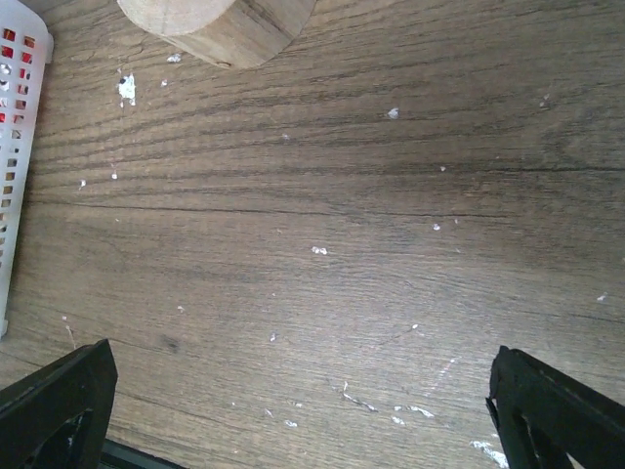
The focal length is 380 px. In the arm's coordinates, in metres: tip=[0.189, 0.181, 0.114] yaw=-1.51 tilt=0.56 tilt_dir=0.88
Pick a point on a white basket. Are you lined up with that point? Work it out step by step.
White basket: pixel (26, 43)
Going straight down, the gripper lands at: (402, 291)
Error right in the picture ≈ -0.246 m
Error up in the picture ≈ 0.151 m
Picture right, in the arm's axes = (cos(yaw), sin(yaw)) = (cos(-1.51), sin(-1.51)) = (0.061, -0.998)
Picture up, in the arm's axes = (-sin(yaw), cos(yaw)) = (0.998, 0.061)
Move = error right · picture right + error up · picture up = -0.246 · (0.061, -0.998) + 0.151 · (0.998, 0.061) = (0.136, 0.255) m
New position = tip + move = (0.189, 0.181) + (0.136, 0.255) = (0.325, 0.436) m
Distance to move = √(0.136² + 0.255²) = 0.289 m
Lined up (within 0.02 m)? 0.289 ≥ 0.02, so no
